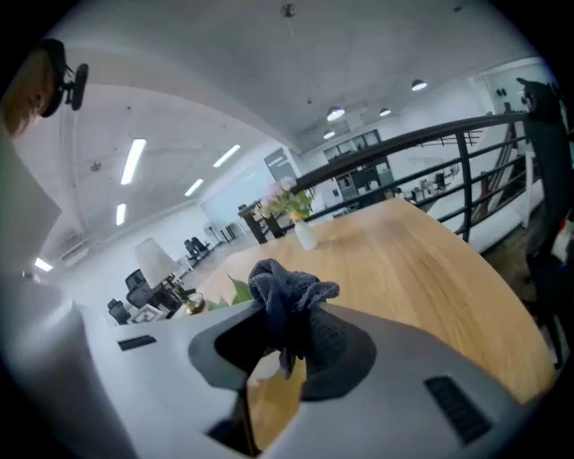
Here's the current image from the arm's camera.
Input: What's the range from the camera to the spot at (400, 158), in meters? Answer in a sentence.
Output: The image puts the spot at (400, 158) at a depth of 4.49 meters.
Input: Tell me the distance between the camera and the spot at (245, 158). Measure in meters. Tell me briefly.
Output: The camera depth at the spot at (245, 158) is 4.71 meters.
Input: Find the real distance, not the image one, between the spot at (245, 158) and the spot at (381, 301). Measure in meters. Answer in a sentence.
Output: The distance of the spot at (245, 158) from the spot at (381, 301) is about 5.69 meters.
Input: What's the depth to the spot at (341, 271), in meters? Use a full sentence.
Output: The distance from the camera to the spot at (341, 271) comes out to 0.35 meters.
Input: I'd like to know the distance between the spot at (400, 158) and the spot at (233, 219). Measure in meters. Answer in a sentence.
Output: The real-world distance between the spot at (400, 158) and the spot at (233, 219) is approximately 7.85 meters.
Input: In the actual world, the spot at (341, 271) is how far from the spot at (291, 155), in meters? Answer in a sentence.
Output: In the real scene, the spot at (341, 271) and the spot at (291, 155) are separated by 5.01 meters, point to point.
